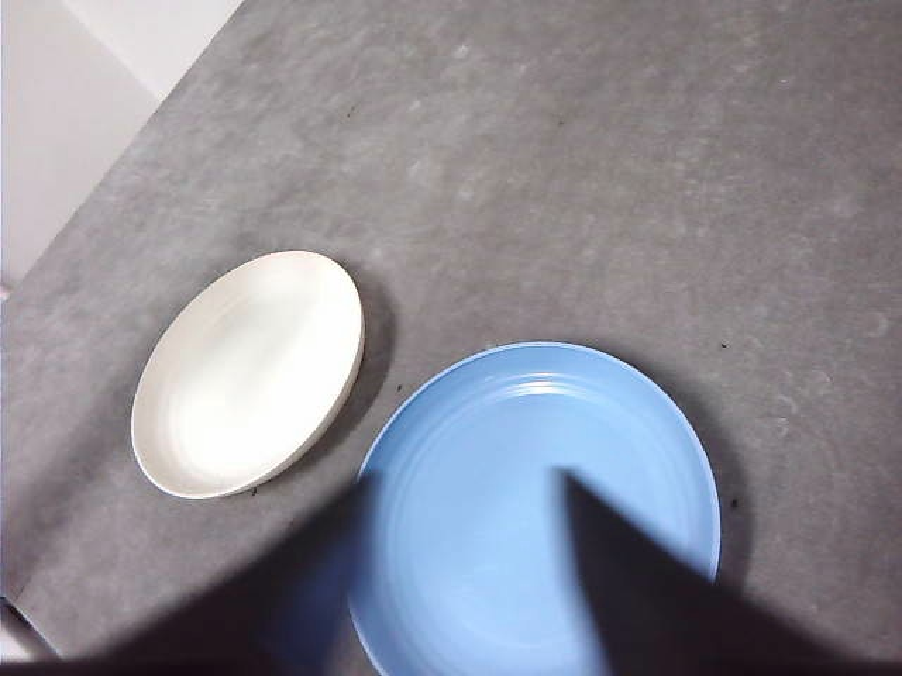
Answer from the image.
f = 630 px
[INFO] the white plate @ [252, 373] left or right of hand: Left
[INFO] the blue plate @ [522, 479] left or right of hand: Right
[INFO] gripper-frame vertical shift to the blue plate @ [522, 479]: Down by 0.129 meters
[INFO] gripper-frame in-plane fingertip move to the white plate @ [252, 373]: Left by 0.159 meters, down by 0.130 meters
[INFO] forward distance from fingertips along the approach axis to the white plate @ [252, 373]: 0.337 meters
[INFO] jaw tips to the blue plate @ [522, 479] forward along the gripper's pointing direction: 0.195 meters
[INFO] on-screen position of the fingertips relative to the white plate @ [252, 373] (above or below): Below
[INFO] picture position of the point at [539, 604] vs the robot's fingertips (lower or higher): Lower
